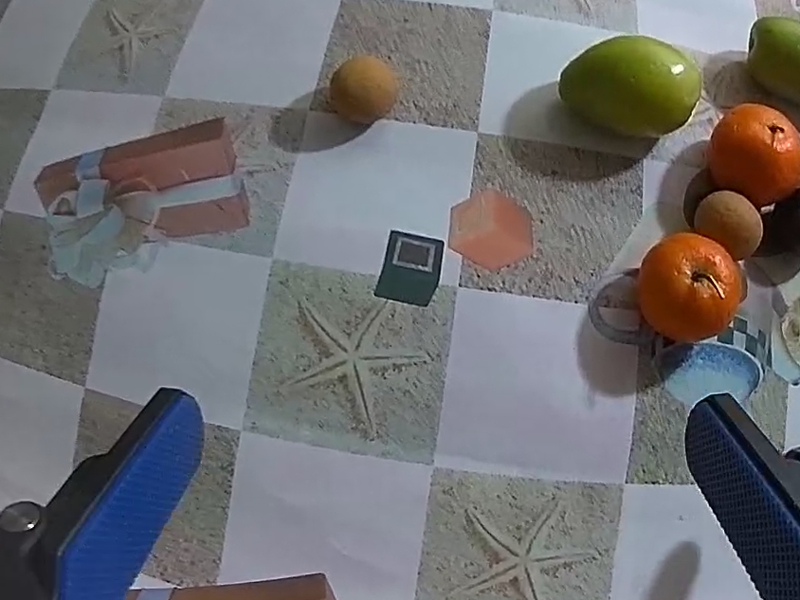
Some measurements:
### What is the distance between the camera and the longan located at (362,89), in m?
0.201m

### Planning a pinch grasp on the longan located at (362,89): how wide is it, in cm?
2.6cm

